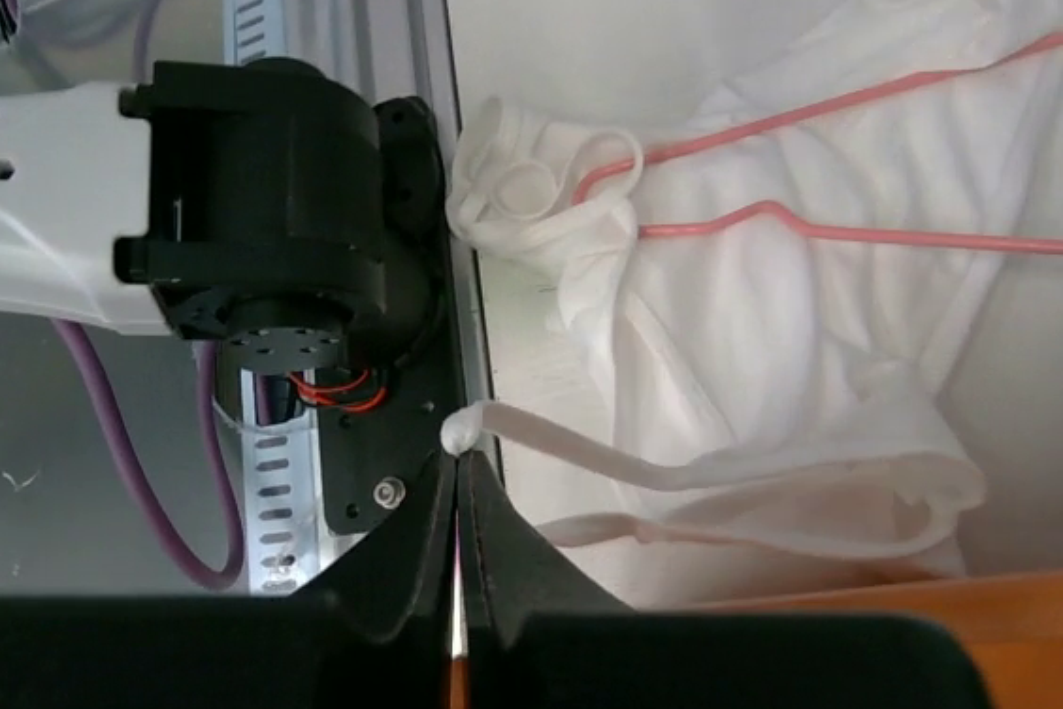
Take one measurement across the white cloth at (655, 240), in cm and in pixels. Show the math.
Physical size ≈ 20.4 cm
Opposite edges: (451, 223), (997, 271)
Apparent size = sqrt((997 - 451)^2 + (271 - 223)^2) = 548 px
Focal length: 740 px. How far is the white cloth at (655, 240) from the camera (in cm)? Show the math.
Depth = focal length * physical size / apparent size = 740 * 20.4 / 548 = 27.5 cm
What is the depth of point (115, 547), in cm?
38.0
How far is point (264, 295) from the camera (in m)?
0.209
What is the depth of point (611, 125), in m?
0.322
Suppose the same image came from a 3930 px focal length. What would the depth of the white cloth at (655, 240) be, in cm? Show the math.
Depth = focal length * physical size / apparent size = 3930 * 20.4 / 548 = 146.3 cm
